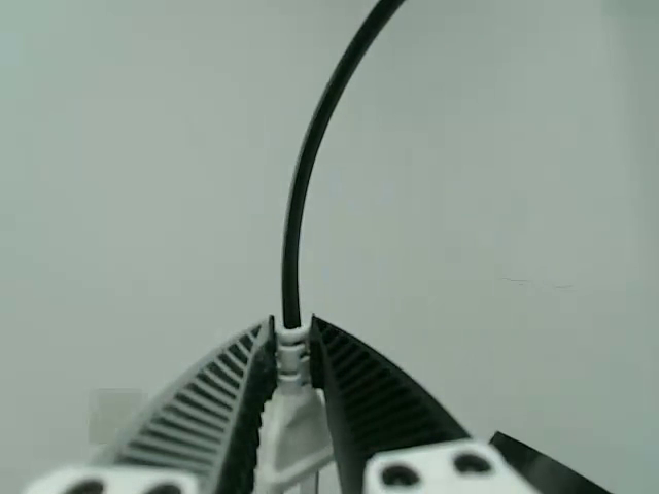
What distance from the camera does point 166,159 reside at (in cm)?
54.2

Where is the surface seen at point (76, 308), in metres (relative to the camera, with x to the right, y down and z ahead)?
(-0.271, 0.066, 0.503)

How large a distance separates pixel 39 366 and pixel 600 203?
0.683m

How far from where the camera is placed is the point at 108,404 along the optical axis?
1.684 feet

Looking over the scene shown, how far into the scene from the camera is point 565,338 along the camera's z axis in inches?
22.68

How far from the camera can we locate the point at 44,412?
0.485m

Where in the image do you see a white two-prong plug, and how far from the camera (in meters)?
(293, 413), 0.121 meters

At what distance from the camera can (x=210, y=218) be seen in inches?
21.87

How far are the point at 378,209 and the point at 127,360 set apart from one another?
340 millimetres

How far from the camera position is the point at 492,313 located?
0.571m

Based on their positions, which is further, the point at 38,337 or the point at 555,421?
the point at 555,421

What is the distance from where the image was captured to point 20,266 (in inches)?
19.78

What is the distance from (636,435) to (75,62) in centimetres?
80.9

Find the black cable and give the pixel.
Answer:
[301, 206]

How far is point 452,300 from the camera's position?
22.37 inches

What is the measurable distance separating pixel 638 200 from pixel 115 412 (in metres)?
0.684

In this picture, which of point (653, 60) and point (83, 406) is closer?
point (83, 406)

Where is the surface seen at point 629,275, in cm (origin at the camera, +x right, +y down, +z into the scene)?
(38.2, 3.5, 58.9)
